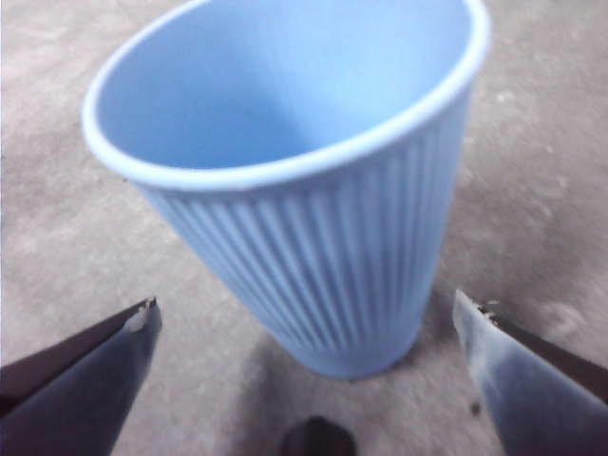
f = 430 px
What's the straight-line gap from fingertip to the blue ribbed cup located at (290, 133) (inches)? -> roughly 2.3 inches
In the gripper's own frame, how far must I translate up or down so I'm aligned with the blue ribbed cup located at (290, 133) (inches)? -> up 2.0 inches
